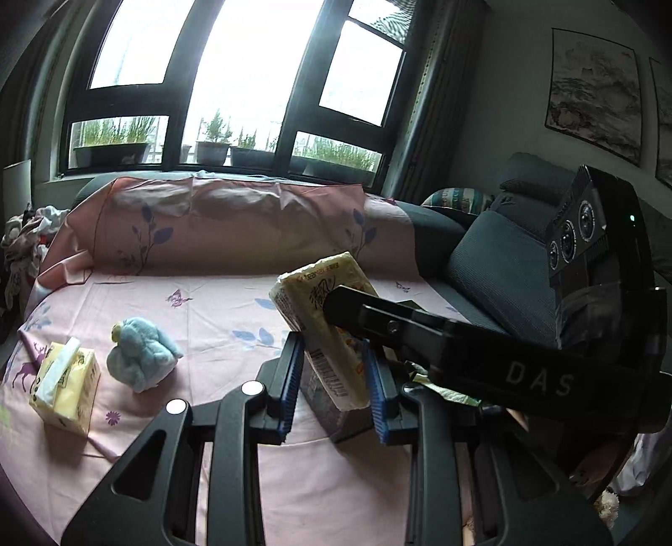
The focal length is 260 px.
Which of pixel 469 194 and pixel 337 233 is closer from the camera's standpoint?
pixel 337 233

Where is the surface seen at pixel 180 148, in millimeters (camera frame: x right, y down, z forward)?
(-738, -597, 951)

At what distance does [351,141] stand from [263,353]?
4.303 feet

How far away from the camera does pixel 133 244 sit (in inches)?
19.30

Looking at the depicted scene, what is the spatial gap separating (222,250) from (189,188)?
18.9 cm

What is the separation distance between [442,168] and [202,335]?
149.9 cm

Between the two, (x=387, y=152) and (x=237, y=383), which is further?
(x=387, y=152)

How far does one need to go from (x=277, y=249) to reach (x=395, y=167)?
3.371 ft

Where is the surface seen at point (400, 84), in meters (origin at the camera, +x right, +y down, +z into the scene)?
(0.388, -1.162, 1.225)

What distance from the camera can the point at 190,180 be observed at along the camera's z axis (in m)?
0.564

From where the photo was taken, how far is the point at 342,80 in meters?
1.104

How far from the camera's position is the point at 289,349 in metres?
0.097

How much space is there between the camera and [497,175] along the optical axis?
1.122 metres

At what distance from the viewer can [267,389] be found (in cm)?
7.4

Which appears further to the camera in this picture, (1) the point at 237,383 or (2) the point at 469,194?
(2) the point at 469,194

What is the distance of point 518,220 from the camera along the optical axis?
0.844 m

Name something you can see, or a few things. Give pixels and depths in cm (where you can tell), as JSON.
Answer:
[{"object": "draped back cushions", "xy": [235, 223], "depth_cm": 59.9}, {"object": "yellow tissue box", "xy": [65, 387]}, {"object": "rolled blue towel", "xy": [141, 359], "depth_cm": 24.8}, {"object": "pink sheet", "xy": [210, 319], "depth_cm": 43.1}]

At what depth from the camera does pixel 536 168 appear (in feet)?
2.642
